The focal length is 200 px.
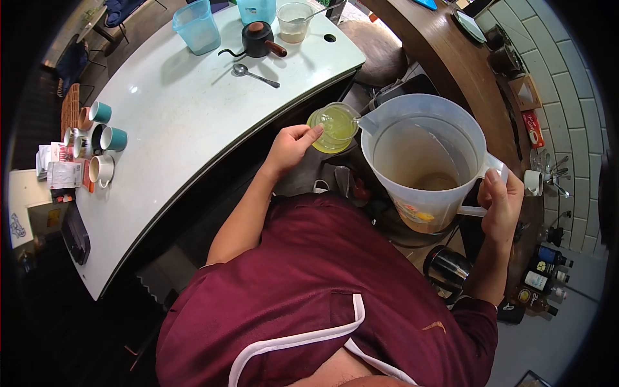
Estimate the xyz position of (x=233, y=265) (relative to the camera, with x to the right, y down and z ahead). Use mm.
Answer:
(-103, 86, 235)

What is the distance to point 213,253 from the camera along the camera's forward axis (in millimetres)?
339

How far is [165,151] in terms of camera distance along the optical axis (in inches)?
15.45

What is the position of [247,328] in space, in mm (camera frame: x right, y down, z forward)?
(-57, 115, 142)

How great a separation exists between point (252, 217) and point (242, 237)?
40 mm

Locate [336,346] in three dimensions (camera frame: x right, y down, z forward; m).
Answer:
(0.020, 0.119, 0.128)

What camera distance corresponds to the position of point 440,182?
34.9cm

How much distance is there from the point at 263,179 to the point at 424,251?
73.7 centimetres

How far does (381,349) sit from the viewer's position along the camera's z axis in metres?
0.126

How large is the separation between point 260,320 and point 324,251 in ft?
0.434

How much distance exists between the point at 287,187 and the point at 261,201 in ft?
3.565

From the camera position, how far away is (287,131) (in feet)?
1.123

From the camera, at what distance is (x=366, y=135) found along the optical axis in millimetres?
265

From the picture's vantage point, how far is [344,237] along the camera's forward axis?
30.8 cm

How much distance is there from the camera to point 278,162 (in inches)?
13.28

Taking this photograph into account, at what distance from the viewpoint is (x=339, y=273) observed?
0.218 metres
